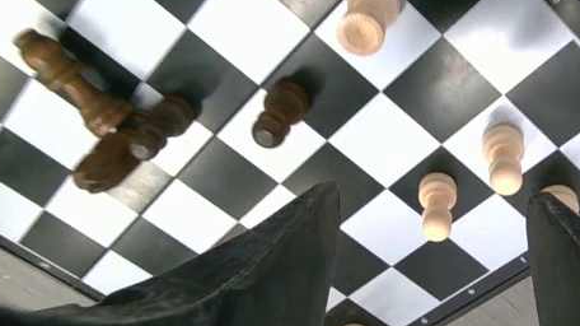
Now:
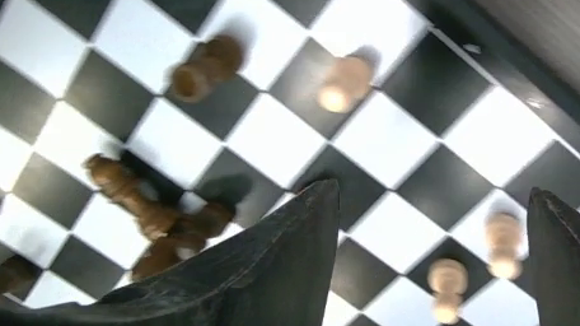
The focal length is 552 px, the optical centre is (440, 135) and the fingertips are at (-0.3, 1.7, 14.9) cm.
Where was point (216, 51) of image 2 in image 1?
out of view
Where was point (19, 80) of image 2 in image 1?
out of view
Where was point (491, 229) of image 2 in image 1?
[490, 141]
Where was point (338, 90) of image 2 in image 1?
out of view
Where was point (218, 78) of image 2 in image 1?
out of view
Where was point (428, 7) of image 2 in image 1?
out of view
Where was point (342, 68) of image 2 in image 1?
out of view
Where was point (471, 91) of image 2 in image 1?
out of view
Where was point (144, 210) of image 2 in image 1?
[89, 101]
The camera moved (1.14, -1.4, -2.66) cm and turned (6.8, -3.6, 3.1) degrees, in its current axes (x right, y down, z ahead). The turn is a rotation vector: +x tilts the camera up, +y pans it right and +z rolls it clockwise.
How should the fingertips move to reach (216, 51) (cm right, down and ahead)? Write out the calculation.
Same point in image 1: out of view, so can't triangulate
Depth by eye: about 20.1 cm
Right of the camera = (x - centre x) * depth / focal length = (216 - 440) * 20.1 / 552 = -8.2 cm
Down from the camera = (y - centre y) * depth / focal length = (51 - 135) * 20.1 / 552 = -3.1 cm
Offset = (right, down, depth) - fingertips = (-8.2, -3.1, 20.1) - (-0.3, 1.7, 14.9) = (-7.9, -4.8, 5.2) cm
Between the fingers? no
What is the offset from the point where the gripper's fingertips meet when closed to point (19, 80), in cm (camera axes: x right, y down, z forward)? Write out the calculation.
Same point in image 1: out of view, so can't triangulate
Depth by eye: about 22.5 cm
Right of the camera: about -17.4 cm
Down from the camera: about -2.2 cm
Offset = (right, down, depth) - fingertips = (-17.4, -2.2, 22.5) - (-0.3, 1.7, 14.9) = (-17.1, -3.9, 7.6) cm
Between the fingers? no
